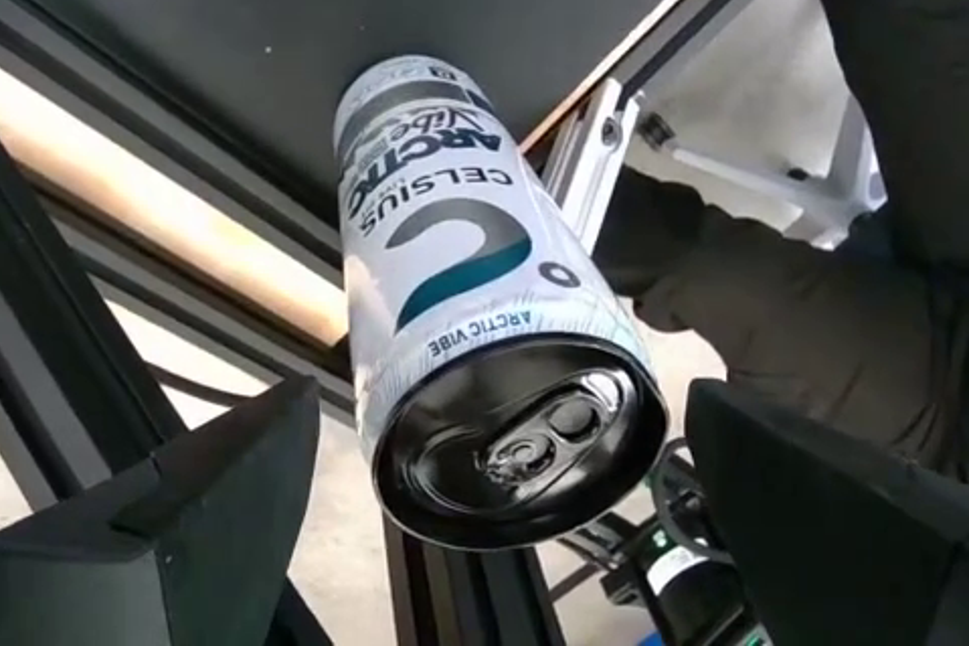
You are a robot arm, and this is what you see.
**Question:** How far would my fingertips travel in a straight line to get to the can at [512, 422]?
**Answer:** About 0.2 inches straight-line.

